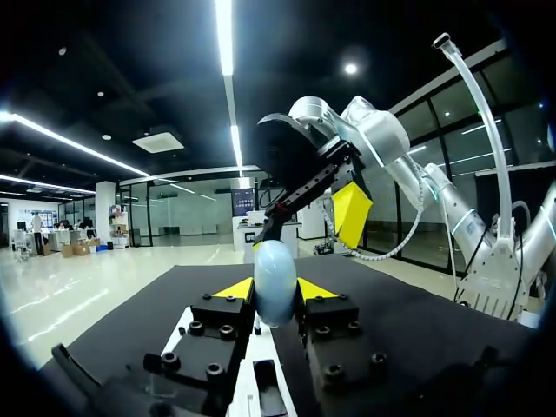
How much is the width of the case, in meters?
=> Around 0.025 metres, I'd say.
